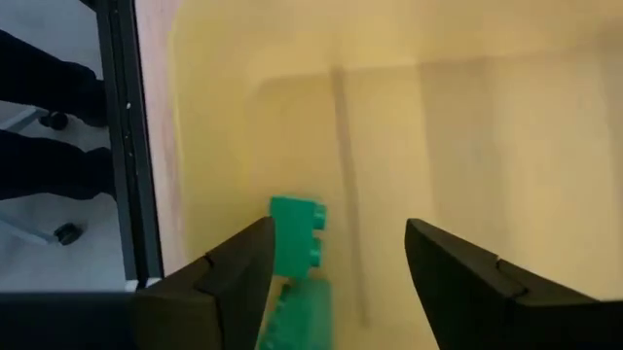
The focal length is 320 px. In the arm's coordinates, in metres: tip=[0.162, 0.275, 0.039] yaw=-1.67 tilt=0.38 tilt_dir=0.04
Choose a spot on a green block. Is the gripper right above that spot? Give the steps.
Green block: at (299, 215)
Spot straight below the gripper: (338, 214)
Error right in the picture ≈ -0.017 m
Error up in the picture ≈ 0.002 m
Picture right, in the arm's axes = (cos(yaw), sin(yaw)) = (cos(-1.67), sin(-1.67)) = (-0.099, -0.995)
Picture up, in the arm's axes = (-sin(yaw), cos(yaw)) = (0.995, -0.099)
Move = error right · picture right + error up · picture up = -0.017 · (-0.099, -0.995) + 0.002 · (0.995, -0.099) = (0.004, 0.017) m
Goal = tip + move = (0.162, 0.275) + (0.004, 0.017) = (0.166, 0.292) m
Distance to move = √(0.004² + 0.017²) = 0.017 m
Lined up (within 0.02 m)? 0.017 < 0.02, so yes
